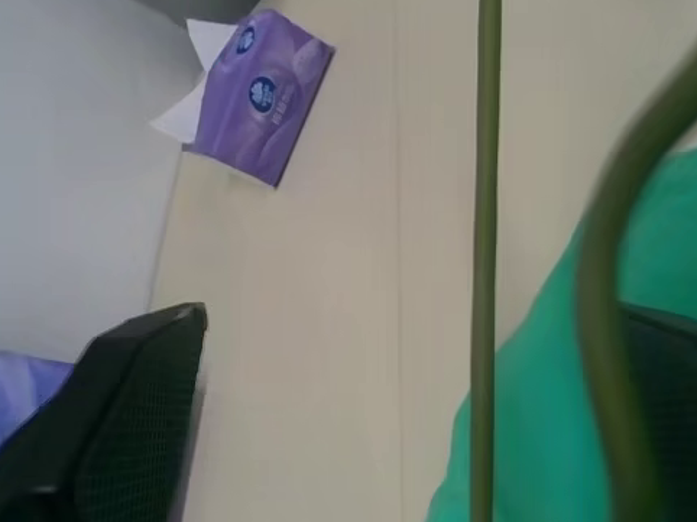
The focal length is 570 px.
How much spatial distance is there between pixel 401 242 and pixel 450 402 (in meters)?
0.09

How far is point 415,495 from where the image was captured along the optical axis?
0.23 metres

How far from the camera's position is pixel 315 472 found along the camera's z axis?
285mm

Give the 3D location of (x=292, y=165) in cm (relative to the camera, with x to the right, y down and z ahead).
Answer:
(-4.2, -7.2, 43.3)

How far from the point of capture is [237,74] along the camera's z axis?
1.338 ft

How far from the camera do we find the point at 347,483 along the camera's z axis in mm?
263

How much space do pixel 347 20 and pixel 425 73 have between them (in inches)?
5.72

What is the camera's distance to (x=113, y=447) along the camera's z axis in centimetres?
6.4

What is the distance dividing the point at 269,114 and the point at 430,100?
147 mm

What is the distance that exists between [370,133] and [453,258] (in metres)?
0.13

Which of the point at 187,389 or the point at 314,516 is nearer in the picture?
the point at 187,389

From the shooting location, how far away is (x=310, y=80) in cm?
42.9

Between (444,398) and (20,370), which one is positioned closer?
(444,398)

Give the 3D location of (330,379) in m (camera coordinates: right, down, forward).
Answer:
(-0.010, 0.063, 0.302)

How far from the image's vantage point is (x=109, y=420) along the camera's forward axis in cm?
6.4

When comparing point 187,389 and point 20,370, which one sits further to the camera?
point 20,370

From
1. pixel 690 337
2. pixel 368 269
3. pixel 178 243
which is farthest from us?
pixel 178 243

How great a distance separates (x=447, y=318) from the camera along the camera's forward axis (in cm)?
24.7

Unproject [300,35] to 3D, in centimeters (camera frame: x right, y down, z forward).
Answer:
(-3.5, -16.5, 41.7)

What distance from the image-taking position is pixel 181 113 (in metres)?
0.46

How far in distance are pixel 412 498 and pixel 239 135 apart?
282mm

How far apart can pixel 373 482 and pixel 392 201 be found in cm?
14.5

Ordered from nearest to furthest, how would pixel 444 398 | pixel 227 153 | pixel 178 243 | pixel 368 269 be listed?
pixel 444 398, pixel 368 269, pixel 227 153, pixel 178 243
